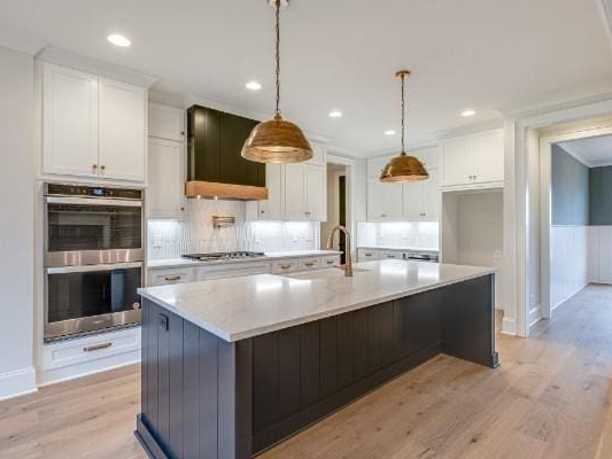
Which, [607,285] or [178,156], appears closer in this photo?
[178,156]

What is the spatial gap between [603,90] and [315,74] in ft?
9.19

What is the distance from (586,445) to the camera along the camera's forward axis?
6.41 ft

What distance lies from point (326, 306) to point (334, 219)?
5934 millimetres

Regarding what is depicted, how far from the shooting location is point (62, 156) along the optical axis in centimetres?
284

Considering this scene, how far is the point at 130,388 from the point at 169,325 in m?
1.42

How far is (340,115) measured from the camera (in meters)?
4.29

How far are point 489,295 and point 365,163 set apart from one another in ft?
12.8

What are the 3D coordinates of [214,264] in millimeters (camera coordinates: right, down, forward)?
(-978, 375, 3686)

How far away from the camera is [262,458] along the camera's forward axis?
1936 millimetres

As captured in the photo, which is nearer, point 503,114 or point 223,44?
point 223,44

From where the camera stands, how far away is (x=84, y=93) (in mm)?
2932

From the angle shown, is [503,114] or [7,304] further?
[503,114]

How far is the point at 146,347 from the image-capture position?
6.80ft

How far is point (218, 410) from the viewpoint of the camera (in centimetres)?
144

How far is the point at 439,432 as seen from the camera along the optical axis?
2.13 metres

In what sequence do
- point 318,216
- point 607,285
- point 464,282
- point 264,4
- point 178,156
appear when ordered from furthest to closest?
point 607,285 → point 318,216 → point 178,156 → point 464,282 → point 264,4

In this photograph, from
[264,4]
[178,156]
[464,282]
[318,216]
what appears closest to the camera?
[264,4]

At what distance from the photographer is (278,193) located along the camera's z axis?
4717mm

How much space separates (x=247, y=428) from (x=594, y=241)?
861cm

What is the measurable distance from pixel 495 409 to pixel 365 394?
2.95ft

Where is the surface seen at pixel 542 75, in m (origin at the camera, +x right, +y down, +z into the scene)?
(2.13, -1.39, 3.05)

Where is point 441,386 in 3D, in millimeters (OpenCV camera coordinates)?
(1090, 1263, 2744)
